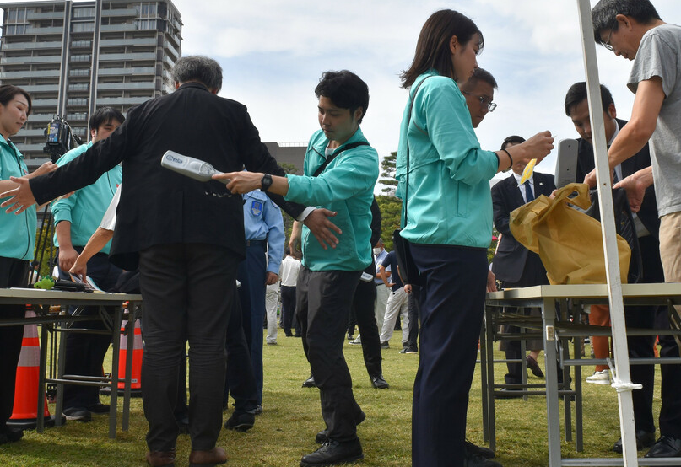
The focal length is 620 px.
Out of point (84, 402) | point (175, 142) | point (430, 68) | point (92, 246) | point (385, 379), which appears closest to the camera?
point (430, 68)

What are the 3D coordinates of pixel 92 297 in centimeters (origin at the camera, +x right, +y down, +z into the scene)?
(-120, 31, 298)

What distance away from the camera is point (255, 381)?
3943 mm

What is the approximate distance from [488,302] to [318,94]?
1.31m

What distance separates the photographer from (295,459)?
2980 millimetres

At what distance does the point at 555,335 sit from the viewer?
2.02m

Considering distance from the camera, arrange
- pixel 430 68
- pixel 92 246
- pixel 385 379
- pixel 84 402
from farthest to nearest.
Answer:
pixel 385 379
pixel 84 402
pixel 92 246
pixel 430 68

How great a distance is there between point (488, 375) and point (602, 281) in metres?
1.30

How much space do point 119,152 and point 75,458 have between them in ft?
4.89

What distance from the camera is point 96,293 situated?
3084 millimetres

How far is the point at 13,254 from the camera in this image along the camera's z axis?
3345 mm

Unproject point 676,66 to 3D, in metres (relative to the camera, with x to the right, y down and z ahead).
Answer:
(1.26, -0.63, 2.38)

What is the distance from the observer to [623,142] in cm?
228

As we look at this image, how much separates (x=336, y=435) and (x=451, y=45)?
1806mm

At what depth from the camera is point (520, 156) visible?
224 centimetres

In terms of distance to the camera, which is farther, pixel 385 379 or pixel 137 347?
pixel 385 379

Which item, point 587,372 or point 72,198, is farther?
point 587,372

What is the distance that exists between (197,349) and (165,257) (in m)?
0.45

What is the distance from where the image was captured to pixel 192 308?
2.88m

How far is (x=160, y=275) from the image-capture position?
9.32 ft

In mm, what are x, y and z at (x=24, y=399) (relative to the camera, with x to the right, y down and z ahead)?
(-1888, 994, 3666)

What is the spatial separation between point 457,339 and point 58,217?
297 centimetres
